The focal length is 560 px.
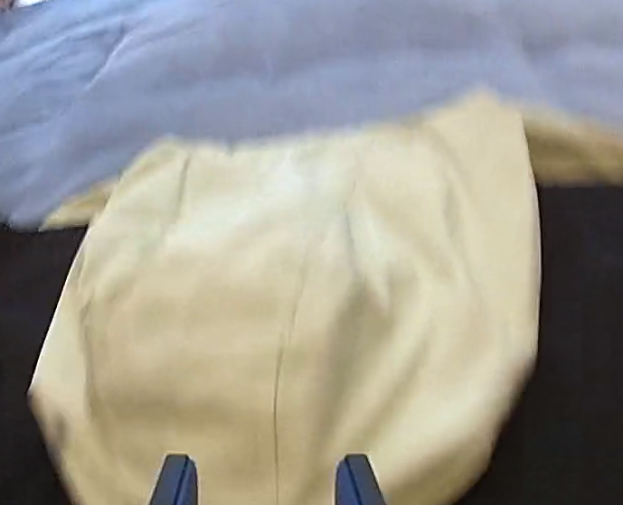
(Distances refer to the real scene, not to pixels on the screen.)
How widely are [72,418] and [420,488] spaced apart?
0.459 ft

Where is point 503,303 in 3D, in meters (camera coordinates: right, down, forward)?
(0.075, 0.018, 0.205)

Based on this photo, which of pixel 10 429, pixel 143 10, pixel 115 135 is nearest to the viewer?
pixel 10 429

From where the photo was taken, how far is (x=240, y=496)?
0.168m

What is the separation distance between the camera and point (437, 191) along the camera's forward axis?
0.840 feet

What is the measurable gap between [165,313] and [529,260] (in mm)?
148

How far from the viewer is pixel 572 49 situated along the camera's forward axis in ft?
1.316

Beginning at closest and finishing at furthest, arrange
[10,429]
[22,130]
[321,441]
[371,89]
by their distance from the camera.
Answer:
[321,441] < [10,429] < [371,89] < [22,130]

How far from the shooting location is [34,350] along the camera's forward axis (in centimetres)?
28.2

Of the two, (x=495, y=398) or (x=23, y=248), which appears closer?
(x=495, y=398)

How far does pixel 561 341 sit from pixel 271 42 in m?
0.418

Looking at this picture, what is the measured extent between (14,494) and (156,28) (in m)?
0.598

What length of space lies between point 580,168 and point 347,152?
132 millimetres

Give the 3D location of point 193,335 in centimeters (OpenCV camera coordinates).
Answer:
(-4.3, 3.0, 19.5)

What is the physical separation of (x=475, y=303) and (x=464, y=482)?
0.225 feet

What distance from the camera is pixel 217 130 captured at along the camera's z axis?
422 mm

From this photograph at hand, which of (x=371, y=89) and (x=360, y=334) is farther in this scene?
(x=371, y=89)

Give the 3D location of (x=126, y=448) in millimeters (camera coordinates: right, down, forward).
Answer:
(-69, 72, 187)

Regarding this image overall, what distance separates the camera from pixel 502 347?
0.191 meters

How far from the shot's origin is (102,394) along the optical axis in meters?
0.197

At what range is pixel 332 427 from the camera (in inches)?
6.91

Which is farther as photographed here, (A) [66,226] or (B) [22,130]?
(B) [22,130]

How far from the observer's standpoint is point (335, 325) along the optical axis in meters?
0.189
